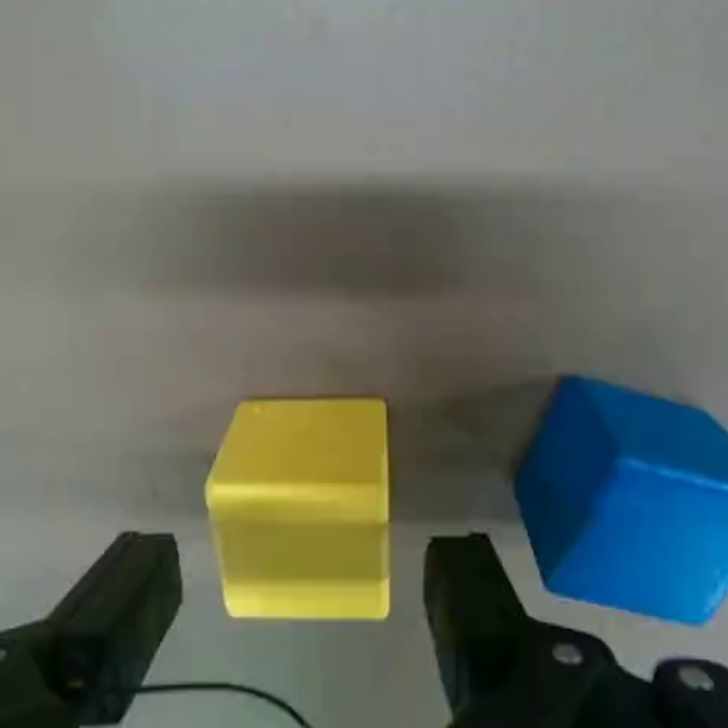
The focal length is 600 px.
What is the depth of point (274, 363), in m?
0.195
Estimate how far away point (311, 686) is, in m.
0.261
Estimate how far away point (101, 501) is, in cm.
22.3
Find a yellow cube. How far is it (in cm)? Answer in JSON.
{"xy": [307, 512], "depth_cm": 15.6}
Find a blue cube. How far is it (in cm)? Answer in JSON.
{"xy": [644, 503], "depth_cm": 15.3}
